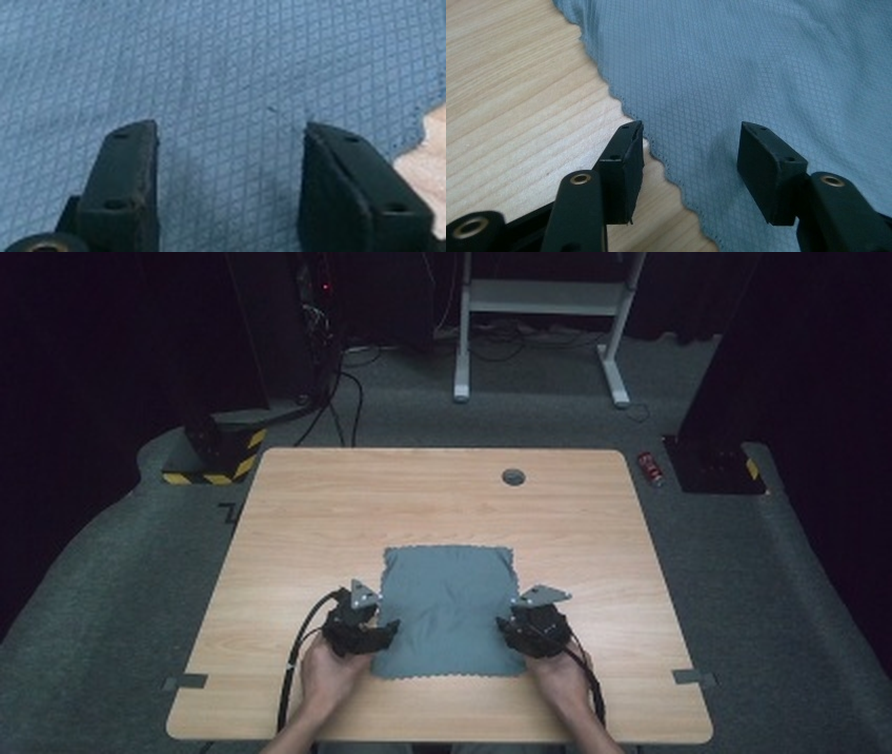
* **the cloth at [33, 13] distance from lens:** 13.1 centimetres
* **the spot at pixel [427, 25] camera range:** 13.8 centimetres
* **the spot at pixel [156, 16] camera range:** 13.5 centimetres
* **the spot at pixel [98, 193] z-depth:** 7.3 centimetres
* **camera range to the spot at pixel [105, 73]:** 12.6 centimetres
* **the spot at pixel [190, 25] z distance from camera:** 13.4 centimetres
